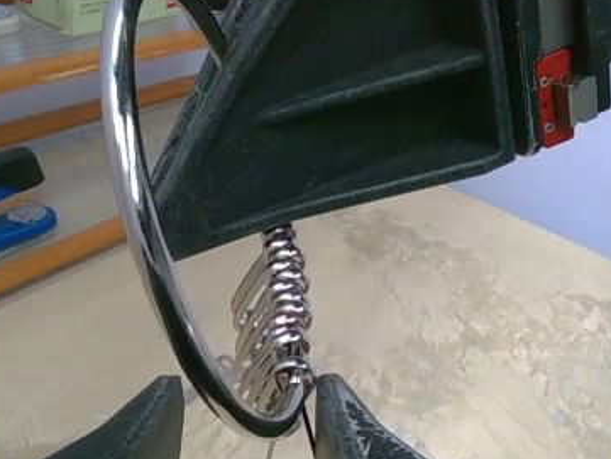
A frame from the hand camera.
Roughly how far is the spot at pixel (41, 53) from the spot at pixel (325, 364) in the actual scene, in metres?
0.271
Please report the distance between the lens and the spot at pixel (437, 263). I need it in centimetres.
58.5
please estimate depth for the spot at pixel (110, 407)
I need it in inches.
15.2
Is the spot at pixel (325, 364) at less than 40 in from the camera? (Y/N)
Y.
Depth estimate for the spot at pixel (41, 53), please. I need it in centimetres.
40.4
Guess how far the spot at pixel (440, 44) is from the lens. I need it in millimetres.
143
